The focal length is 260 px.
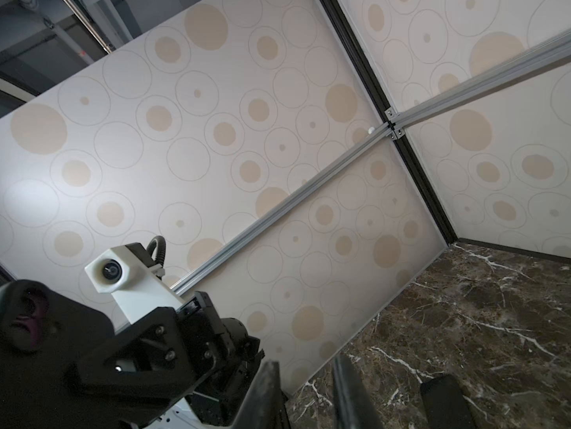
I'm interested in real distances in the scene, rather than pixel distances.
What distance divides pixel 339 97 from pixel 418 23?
26.4 cm

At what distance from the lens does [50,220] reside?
2.191 ft

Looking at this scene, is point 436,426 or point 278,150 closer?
point 436,426

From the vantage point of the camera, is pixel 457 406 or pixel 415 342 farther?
pixel 415 342

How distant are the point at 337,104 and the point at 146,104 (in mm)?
512

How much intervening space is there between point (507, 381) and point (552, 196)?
1.227 feet

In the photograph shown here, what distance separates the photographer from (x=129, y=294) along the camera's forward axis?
0.263m

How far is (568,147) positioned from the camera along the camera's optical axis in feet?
1.482

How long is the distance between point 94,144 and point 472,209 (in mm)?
1015

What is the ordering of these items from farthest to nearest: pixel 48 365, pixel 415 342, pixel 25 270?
pixel 25 270, pixel 415 342, pixel 48 365

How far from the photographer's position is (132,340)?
0.201 meters

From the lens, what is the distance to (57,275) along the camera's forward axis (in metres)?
0.677

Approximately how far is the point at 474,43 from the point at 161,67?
2.324ft

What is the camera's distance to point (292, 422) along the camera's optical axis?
2.177ft

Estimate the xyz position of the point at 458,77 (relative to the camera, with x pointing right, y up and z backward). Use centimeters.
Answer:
(38.6, 28.4, -56.1)

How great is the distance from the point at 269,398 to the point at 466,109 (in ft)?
2.375

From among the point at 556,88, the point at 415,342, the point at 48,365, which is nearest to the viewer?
the point at 48,365

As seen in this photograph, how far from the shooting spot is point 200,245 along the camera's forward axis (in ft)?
2.414

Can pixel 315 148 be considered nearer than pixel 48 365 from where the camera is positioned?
No

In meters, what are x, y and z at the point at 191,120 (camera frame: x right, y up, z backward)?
(-0.238, 0.228, -0.716)

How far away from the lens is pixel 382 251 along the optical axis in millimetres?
844

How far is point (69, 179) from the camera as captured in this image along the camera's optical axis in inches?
26.40

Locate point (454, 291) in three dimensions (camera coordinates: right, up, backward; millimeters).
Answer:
(452, -192, -662)
